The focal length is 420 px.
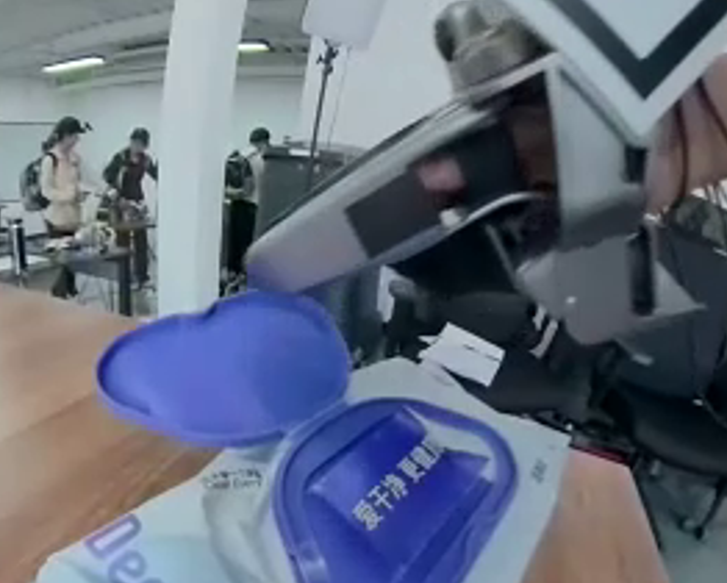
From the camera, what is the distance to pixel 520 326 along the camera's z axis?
60.58 inches

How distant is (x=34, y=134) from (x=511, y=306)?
532.1cm

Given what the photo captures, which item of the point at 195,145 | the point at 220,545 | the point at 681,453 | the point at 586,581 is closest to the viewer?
the point at 220,545

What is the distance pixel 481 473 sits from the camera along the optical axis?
0.132m

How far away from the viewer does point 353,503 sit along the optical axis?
0.109 meters

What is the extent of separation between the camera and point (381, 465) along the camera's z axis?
124 mm

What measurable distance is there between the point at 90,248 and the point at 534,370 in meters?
1.747

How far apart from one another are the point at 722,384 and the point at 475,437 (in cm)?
191.6

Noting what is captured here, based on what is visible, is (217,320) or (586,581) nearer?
(586,581)

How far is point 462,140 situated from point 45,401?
229mm

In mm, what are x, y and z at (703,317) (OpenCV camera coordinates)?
(1312, 23, 1394)

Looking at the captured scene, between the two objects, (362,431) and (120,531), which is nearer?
(120,531)

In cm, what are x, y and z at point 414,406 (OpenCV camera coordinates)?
(2.1, 4.5, 16.2)

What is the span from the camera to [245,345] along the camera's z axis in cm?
17.4

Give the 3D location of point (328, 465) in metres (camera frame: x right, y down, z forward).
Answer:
(-0.011, 0.053, 0.120)

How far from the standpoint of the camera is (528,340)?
1585 millimetres

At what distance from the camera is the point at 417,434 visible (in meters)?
0.140

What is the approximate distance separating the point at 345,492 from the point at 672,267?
1.782 m

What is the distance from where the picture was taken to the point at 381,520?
0.347 ft

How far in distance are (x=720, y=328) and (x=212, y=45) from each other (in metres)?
2.379

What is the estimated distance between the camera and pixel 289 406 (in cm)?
15.1

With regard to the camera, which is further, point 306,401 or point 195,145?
point 195,145

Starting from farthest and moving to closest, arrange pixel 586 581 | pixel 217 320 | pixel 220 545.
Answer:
pixel 217 320
pixel 586 581
pixel 220 545
